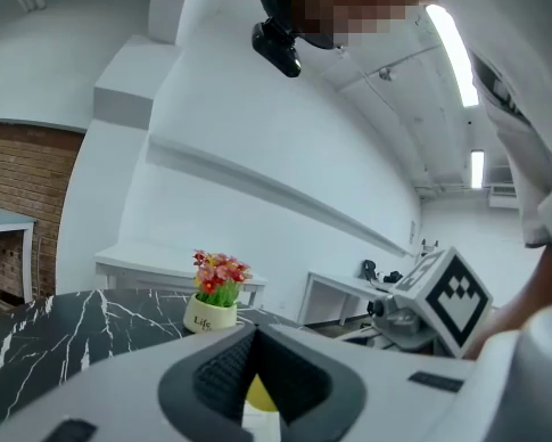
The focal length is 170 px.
does the spot at [257, 122] sit further than 0.9 m away from the lens
(yes/no) Yes.
Taking depth into account, what's the distance between the spot at [312, 187] and the spot at [146, 262]? Measure in meters. Just the number. 1.47
Given 3 m, is the spot at [331, 215] nearer the camera than that? (yes/no) Yes.
Along the viewing direction, how far away is the spot at [250, 230]? Measure in meters. Just the number. 1.45
